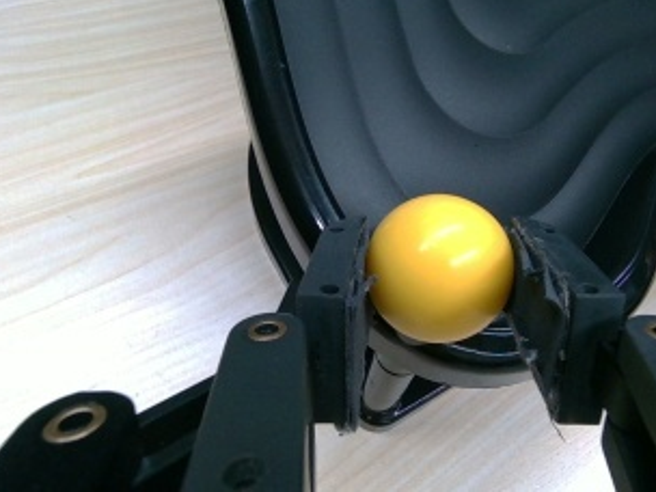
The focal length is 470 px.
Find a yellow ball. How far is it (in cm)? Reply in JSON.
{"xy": [439, 264], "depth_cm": 9.1}
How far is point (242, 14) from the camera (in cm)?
11.9
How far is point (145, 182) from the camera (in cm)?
25.7
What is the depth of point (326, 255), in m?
0.087
